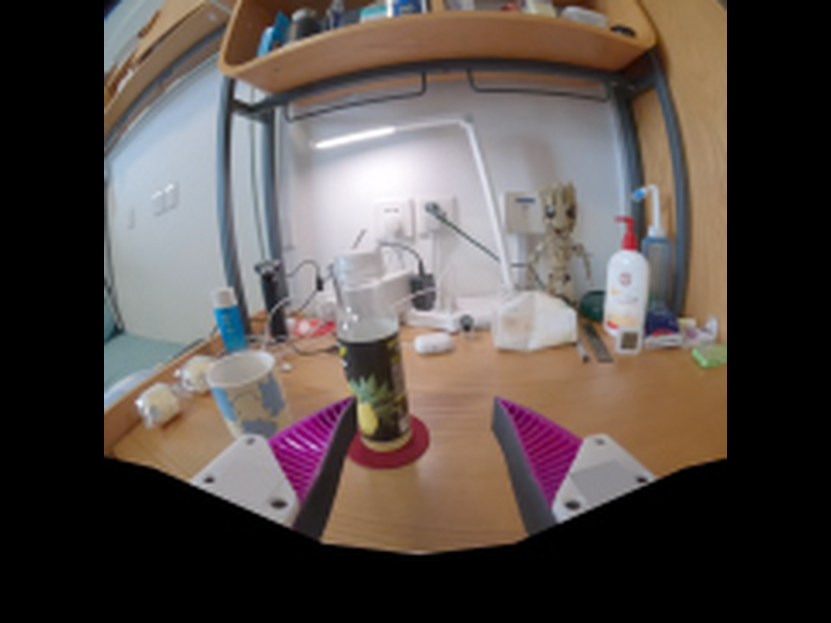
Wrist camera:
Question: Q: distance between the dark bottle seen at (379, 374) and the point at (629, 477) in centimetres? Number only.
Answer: 19.2

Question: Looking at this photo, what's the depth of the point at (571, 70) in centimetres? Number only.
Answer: 37.0

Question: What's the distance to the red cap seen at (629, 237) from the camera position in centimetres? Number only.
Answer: 37.4

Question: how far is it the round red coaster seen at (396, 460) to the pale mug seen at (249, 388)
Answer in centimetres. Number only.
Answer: 15.4

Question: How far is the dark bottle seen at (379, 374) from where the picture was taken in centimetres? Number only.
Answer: 22.9

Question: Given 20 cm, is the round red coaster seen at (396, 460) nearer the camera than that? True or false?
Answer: false

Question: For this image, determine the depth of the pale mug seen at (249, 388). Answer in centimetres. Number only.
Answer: 24.8

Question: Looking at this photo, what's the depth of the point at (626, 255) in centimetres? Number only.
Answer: 38.1

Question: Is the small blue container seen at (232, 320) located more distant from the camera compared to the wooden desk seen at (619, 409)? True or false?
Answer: true

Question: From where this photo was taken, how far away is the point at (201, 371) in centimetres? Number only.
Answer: 35.1

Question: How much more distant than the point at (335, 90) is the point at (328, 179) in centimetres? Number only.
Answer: 17.2

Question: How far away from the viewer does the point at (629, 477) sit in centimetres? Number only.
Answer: 6.1

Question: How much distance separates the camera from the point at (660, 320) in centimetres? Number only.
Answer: 40.6

